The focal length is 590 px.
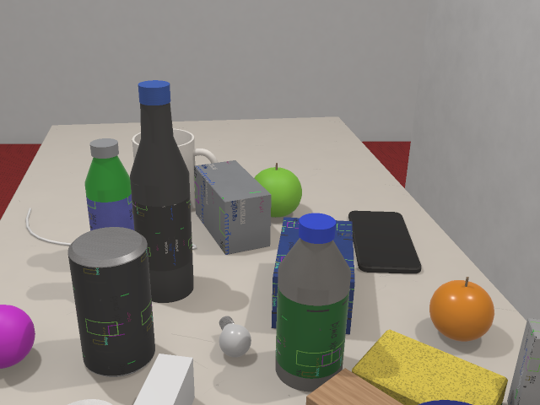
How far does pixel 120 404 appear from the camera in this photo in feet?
1.644

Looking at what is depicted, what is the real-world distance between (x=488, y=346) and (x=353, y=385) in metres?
0.180

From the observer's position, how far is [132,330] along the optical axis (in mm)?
514

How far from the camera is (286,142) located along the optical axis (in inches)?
44.13

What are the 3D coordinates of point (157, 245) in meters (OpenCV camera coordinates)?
(-0.116, 0.045, 0.607)

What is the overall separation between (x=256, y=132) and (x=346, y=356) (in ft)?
2.217

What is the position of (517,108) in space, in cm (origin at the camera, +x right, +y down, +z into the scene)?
(38.8, -14.7, 92.5)

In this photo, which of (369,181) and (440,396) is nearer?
(440,396)

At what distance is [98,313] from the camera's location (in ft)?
1.631

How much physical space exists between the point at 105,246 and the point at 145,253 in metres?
0.033

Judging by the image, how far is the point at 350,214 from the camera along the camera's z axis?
0.823 m

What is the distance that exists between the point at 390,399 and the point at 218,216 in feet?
1.112

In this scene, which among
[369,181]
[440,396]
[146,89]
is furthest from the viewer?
[369,181]

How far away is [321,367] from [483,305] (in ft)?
0.563

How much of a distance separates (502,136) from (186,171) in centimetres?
60.2

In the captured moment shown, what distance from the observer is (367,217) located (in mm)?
817

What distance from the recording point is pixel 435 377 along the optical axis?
49.3 cm

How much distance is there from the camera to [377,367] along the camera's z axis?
503 mm

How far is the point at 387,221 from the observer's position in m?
0.807

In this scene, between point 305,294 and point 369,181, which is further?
point 369,181

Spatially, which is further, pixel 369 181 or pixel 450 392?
pixel 369 181

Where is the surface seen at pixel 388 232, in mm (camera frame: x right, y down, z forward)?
(156, 39, 777)

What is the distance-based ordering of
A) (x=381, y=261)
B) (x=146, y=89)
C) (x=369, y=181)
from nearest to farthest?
(x=146, y=89), (x=381, y=261), (x=369, y=181)
